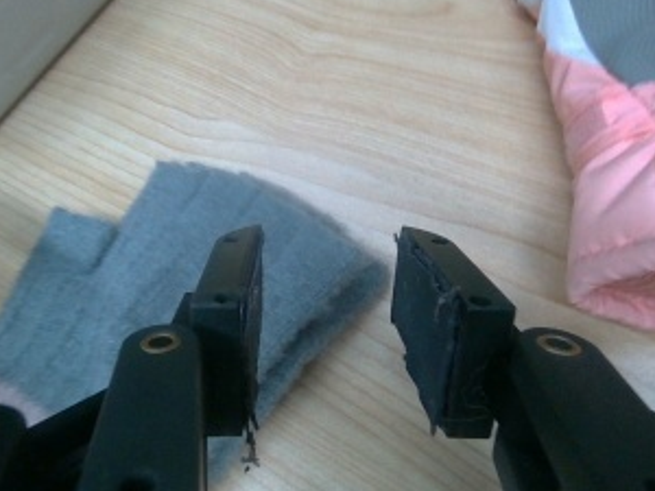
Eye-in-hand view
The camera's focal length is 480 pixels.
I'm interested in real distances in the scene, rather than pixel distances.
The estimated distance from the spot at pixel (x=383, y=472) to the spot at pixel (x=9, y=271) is 169 mm.
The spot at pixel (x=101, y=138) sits 214 mm from the camera.
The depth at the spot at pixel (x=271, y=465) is 145 mm.
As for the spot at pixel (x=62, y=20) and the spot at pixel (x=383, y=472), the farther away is the spot at pixel (x=62, y=20).
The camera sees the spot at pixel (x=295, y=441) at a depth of 147 mm.
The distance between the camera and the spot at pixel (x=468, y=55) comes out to 203 mm.
